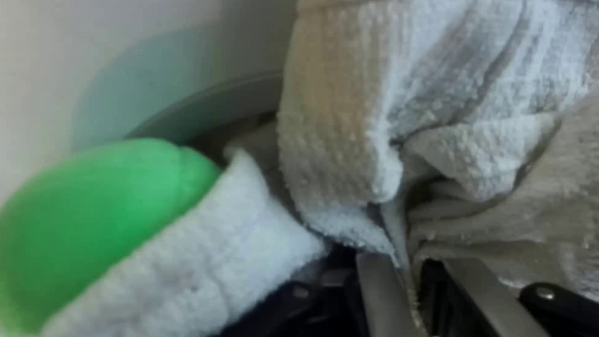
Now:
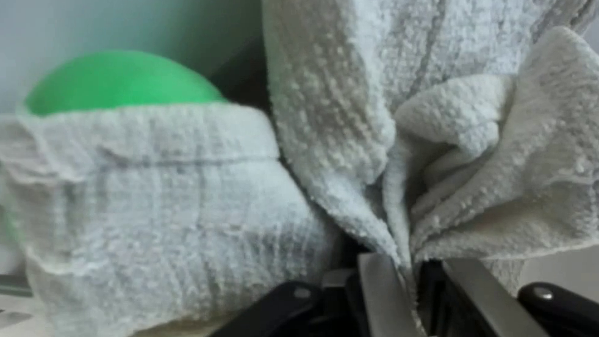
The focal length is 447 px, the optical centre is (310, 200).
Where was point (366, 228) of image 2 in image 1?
moved
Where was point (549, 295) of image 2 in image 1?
on the gripper
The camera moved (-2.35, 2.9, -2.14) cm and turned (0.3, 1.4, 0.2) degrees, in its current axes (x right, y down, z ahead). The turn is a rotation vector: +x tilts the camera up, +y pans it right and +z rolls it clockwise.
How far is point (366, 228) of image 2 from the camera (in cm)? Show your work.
Same point in image 1: it moved, so can't triangulate
Estimated depth ≈ 12.6 cm
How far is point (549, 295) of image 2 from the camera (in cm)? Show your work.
Same point in image 1: it moves with the camera, so can't triangulate
Estimated depth ≈ 12.0 cm
